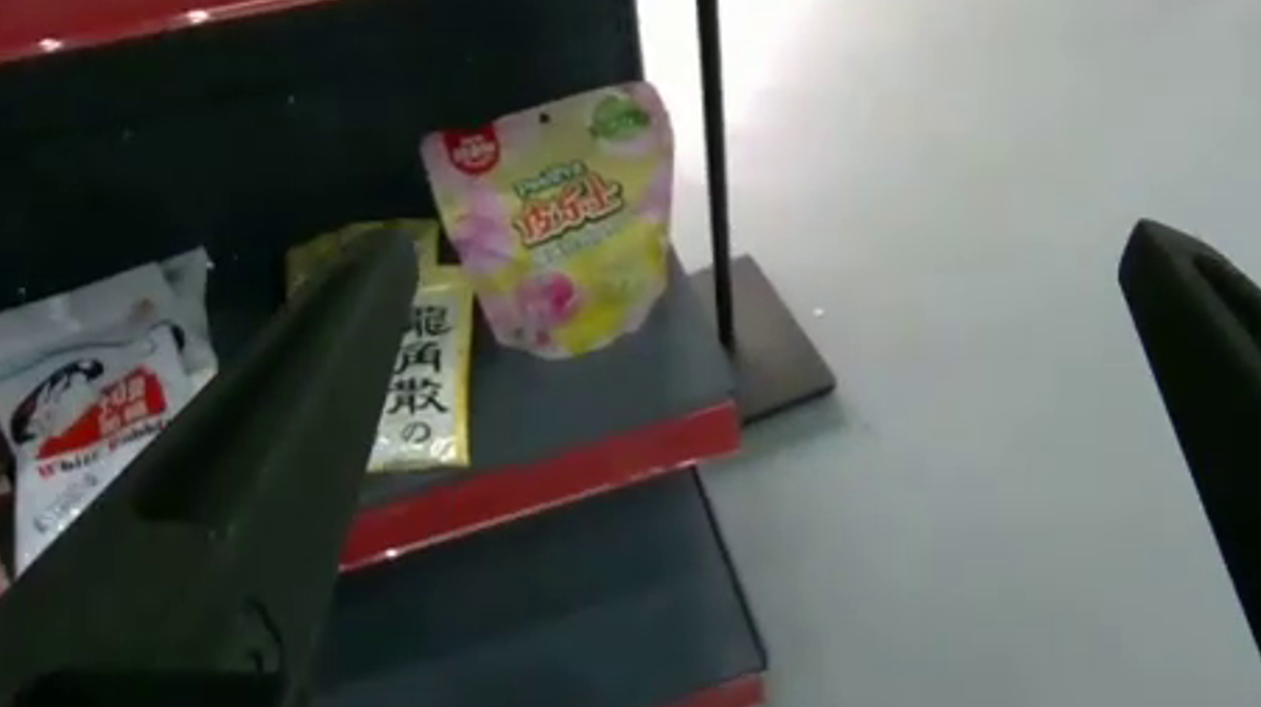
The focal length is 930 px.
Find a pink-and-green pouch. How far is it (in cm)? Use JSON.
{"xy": [552, 213], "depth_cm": 65.9}
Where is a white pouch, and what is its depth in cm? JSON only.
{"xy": [82, 381], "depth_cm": 67.9}
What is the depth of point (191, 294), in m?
0.768
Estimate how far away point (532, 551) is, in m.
1.074
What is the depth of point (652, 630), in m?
1.016
